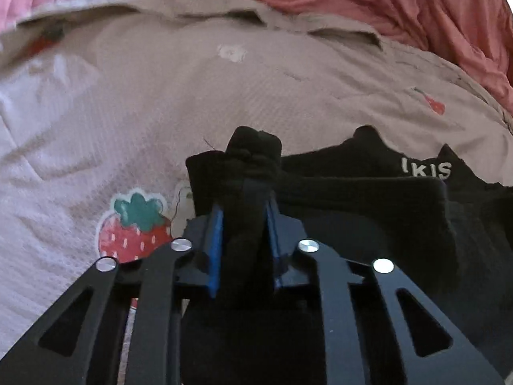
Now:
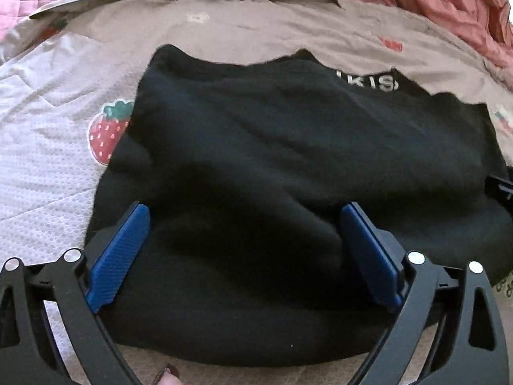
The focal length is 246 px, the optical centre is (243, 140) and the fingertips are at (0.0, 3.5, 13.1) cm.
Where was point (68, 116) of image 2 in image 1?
[64, 206]
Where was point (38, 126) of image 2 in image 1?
[23, 212]
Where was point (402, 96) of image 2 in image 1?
[457, 186]
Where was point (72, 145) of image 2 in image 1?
[77, 264]
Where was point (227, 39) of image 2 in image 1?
[275, 92]
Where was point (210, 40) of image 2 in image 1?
[253, 90]
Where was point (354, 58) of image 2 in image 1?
[407, 127]
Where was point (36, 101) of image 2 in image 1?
[17, 164]
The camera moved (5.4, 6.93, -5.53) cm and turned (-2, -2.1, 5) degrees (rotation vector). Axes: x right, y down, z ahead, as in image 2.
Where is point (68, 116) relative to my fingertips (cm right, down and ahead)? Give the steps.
In image 1: (64, 206)
Lens distortion: too large to triangulate
Estimated depth ≈ 18.3 cm
Right of the camera ≈ -16.0 cm
Down from the camera ≈ -2.2 cm
Offset = (right, down, depth) − fingertips = (-16.0, -2.2, 18.3) − (0.0, 3.5, 13.1) = (-16.0, -5.7, 5.2) cm
Between the fingers? no
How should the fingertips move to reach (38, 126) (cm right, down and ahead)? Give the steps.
In image 1: (23, 212)
Lens distortion: too large to triangulate
Estimated depth ≈ 17.0 cm
Right of the camera ≈ -19.1 cm
Down from the camera ≈ -1.3 cm
Offset = (right, down, depth) − fingertips = (-19.1, -1.3, 17.0) − (0.0, 3.5, 13.1) = (-19.1, -4.8, 3.9) cm
Between the fingers? no
